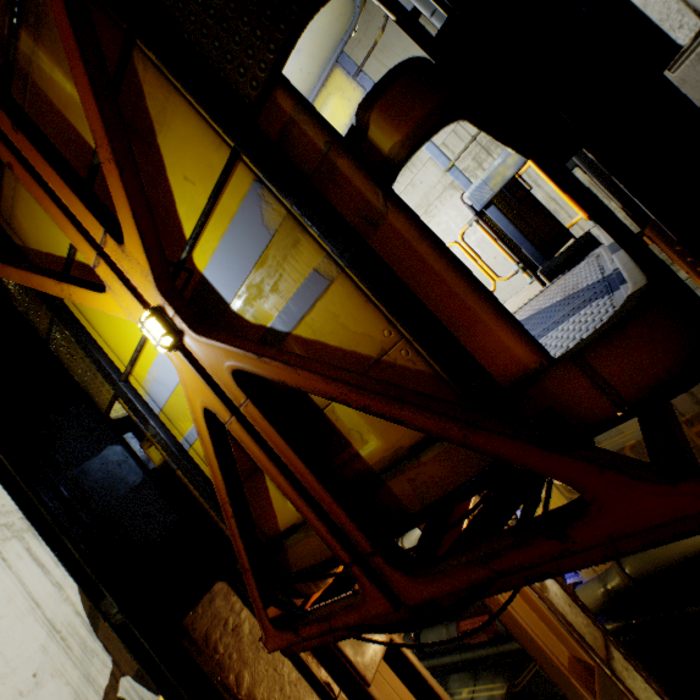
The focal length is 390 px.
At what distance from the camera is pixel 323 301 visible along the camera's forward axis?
1551 mm

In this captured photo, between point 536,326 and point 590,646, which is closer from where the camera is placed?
point 536,326

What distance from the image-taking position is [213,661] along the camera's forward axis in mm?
2641

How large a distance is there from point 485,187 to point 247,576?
3.65 meters

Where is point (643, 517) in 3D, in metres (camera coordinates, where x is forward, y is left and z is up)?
(1.10, -0.82, -0.47)

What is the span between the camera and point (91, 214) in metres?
1.80

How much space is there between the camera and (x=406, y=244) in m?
1.31

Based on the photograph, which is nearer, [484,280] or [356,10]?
[356,10]

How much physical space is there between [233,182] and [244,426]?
1055 millimetres

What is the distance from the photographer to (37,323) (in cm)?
268

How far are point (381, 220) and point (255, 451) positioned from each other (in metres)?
1.17

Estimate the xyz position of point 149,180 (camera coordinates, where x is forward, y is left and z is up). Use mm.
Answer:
(1769, 914, 779)

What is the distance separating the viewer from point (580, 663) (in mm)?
4693

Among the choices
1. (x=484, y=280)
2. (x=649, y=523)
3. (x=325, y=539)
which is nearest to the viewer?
(x=649, y=523)

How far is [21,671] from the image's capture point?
5.44 meters

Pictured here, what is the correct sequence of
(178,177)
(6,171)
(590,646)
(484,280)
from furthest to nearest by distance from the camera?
1. (484,280)
2. (590,646)
3. (6,171)
4. (178,177)

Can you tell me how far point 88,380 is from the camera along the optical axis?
2.61 metres

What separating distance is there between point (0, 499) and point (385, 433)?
8247 millimetres

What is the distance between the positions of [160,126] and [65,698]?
7606 mm

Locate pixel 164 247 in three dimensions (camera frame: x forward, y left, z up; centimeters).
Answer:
(188, 89, 50)

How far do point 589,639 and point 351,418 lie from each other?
5.49m

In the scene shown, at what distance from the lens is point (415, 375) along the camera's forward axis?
4.82 ft

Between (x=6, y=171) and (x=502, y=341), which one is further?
(x=6, y=171)
